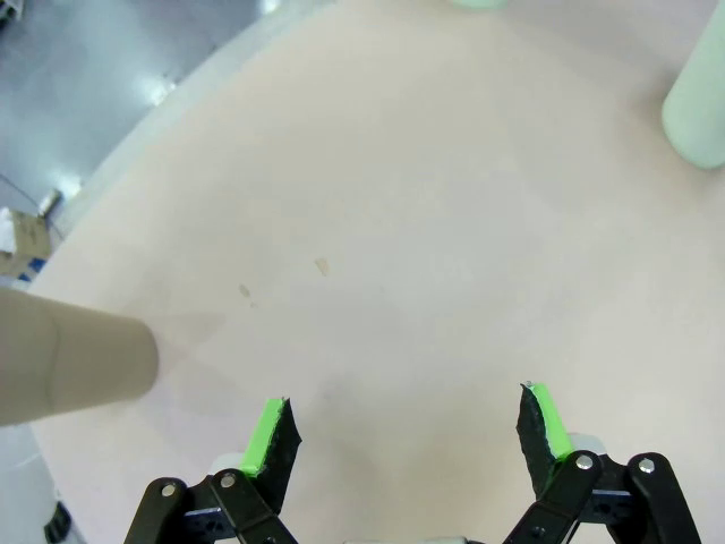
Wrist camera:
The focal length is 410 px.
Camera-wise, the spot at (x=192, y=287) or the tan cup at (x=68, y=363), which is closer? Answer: tan cup at (x=68, y=363)
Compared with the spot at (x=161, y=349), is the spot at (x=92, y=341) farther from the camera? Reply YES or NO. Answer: NO
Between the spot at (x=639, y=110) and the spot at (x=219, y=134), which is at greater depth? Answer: spot at (x=219, y=134)
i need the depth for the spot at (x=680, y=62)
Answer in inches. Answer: 9.1
